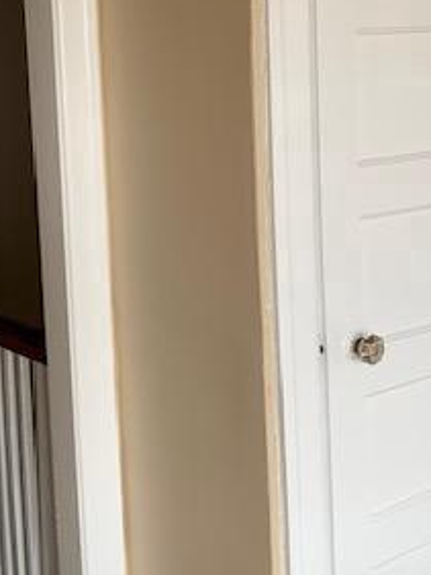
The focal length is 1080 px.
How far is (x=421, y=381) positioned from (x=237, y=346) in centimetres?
44

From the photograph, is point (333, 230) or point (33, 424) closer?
point (333, 230)

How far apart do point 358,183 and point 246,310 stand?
0.33 m

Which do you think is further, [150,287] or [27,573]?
[27,573]

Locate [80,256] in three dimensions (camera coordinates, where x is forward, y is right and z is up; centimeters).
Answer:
(235, -30, 7)

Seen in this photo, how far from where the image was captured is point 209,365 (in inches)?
85.7

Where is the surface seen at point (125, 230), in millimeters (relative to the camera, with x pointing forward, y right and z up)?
(2344, -196, 125)

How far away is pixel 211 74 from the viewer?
79.6 inches

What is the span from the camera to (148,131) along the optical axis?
7.29 feet

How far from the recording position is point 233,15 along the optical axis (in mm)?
1944

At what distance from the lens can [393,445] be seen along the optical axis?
227 centimetres

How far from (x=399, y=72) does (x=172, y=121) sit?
0.45 metres

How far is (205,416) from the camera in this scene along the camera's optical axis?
2218mm

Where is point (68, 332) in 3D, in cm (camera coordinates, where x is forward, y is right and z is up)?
(238, -33, -10)

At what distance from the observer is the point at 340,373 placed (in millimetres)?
2128

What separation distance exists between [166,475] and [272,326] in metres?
0.51

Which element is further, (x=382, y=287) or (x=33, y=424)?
(x=33, y=424)

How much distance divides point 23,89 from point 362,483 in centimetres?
204

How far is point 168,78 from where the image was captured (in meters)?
2.13

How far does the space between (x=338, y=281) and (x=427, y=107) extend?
410 millimetres

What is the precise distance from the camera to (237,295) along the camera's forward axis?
2065 mm
